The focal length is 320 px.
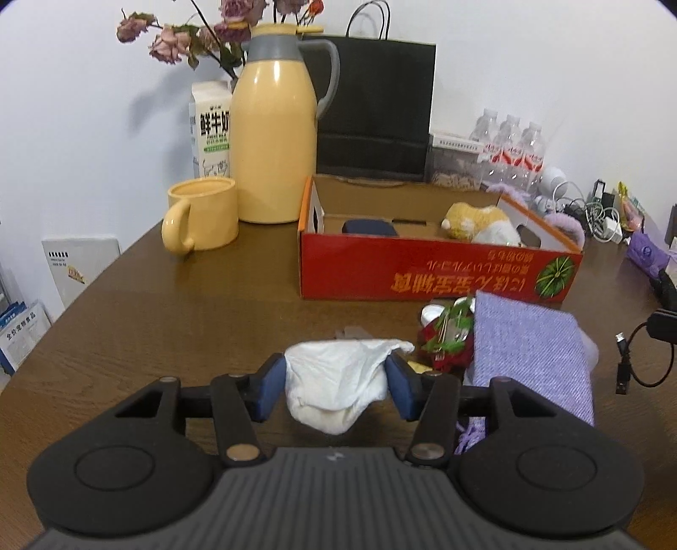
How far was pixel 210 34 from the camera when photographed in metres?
0.405

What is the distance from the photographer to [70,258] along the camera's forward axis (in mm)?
797

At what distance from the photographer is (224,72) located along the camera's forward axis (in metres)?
0.558

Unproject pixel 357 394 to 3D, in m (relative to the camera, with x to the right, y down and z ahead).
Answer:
(0.009, 0.050, 0.135)

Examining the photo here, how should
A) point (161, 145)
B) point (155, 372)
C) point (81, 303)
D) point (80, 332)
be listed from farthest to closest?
1. point (161, 145)
2. point (81, 303)
3. point (80, 332)
4. point (155, 372)

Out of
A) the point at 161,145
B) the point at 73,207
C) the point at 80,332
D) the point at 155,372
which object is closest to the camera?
the point at 155,372

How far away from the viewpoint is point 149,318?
0.265 m

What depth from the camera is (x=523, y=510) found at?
37mm

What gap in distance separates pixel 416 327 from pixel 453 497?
0.240 meters

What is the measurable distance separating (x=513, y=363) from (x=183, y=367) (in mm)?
241

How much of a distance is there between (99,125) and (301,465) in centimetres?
95.6

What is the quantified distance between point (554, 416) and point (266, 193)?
17.30 inches

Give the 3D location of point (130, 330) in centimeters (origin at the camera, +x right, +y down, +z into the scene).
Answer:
(-19.3, 4.5, 24.8)

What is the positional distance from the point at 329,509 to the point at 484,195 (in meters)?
0.532

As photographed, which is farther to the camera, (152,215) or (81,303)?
(152,215)

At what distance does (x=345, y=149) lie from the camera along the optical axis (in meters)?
0.554

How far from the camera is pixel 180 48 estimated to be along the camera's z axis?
35.8cm

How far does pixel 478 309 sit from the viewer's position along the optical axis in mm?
221

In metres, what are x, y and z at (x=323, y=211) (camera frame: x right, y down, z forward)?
(-0.021, -0.112, 0.487)

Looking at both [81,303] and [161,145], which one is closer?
[81,303]

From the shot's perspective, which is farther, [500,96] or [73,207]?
[73,207]

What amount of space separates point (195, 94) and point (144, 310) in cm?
39.9

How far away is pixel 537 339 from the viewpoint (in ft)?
0.643
